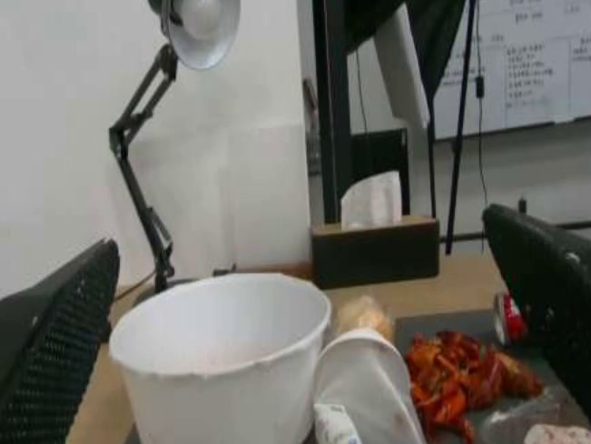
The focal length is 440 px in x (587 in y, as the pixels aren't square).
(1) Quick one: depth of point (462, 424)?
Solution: About 42.5 centimetres.
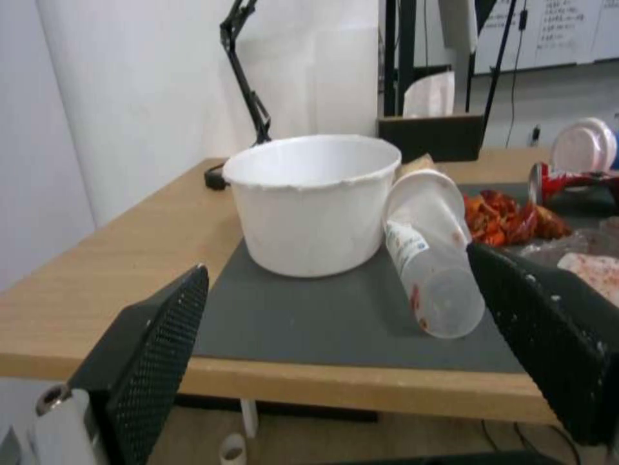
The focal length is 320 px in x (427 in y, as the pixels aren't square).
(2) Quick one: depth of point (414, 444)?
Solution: About 103.0 centimetres.
